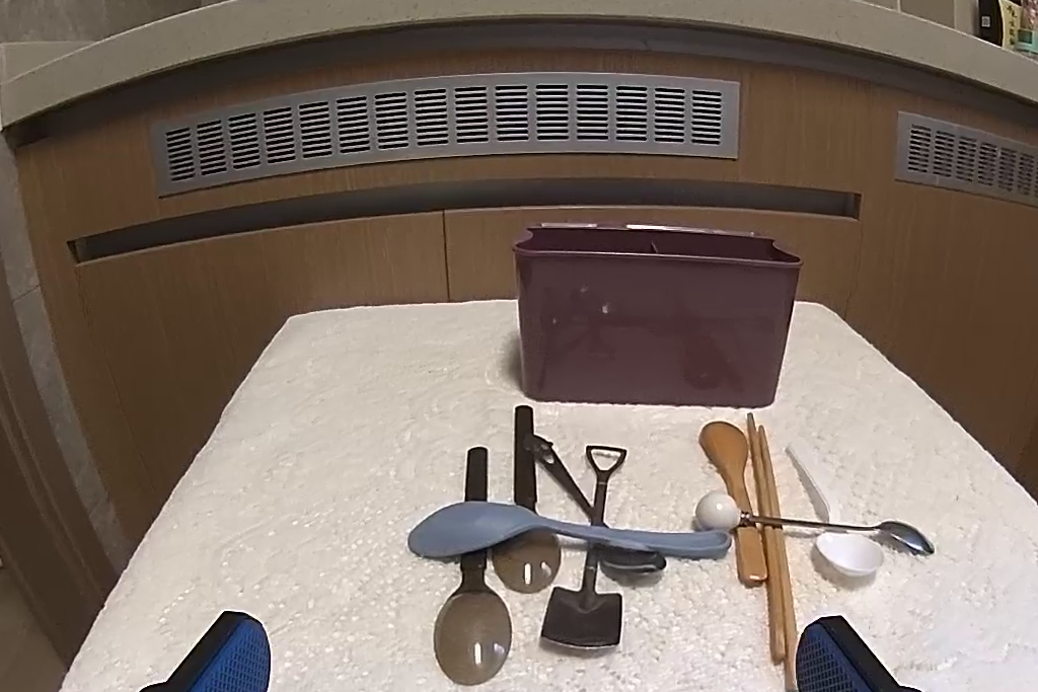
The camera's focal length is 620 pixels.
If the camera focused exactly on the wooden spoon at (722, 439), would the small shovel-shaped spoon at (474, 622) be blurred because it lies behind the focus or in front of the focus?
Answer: in front of the focus
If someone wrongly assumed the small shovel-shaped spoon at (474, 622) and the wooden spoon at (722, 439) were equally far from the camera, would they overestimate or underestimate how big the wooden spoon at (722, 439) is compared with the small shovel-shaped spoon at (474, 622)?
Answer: underestimate
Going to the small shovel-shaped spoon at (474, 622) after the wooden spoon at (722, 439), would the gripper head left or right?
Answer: left
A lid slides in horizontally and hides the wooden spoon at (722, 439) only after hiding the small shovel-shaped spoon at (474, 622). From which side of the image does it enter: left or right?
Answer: left
